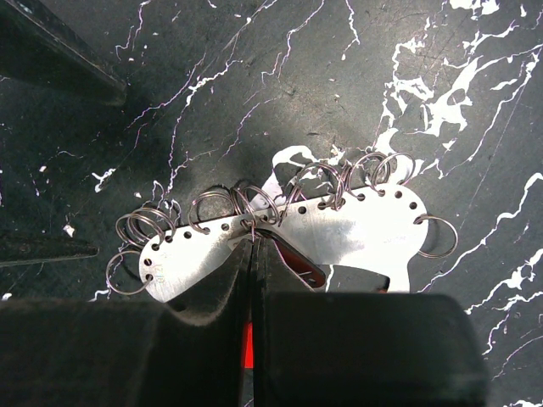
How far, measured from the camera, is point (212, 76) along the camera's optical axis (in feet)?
0.52

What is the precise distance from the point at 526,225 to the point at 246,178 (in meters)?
0.15

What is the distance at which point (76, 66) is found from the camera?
100 mm

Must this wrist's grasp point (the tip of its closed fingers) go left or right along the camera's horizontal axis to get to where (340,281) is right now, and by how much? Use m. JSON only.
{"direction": "right", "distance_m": 0.045}

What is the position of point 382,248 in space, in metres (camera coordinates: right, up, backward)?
(0.057, -0.022, -0.172)

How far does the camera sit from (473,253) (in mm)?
174

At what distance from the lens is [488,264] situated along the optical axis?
0.17 meters

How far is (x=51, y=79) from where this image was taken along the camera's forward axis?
0.11 m

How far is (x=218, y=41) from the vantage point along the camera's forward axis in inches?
6.16

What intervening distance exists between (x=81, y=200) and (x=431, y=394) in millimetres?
183

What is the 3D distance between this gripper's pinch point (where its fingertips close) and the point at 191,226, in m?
0.04

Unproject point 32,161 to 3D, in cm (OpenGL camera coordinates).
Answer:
(-12.2, 2.3, -16.8)

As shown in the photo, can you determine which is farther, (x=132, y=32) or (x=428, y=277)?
(x=428, y=277)

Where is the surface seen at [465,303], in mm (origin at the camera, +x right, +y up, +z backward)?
(105, -53, -179)

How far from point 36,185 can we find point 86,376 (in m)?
0.18

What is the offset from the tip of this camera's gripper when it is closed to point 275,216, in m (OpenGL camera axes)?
(0.010, 0.012, -0.019)

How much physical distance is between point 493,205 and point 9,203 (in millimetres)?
250

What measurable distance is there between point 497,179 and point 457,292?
0.06 m

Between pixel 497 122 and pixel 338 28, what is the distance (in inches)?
3.53

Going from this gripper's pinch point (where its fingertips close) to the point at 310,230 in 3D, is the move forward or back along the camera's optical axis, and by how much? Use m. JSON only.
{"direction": "forward", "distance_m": 0.022}

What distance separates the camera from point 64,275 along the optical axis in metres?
0.18

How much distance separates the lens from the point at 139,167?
0.17 metres

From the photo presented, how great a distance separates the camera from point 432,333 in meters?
0.03
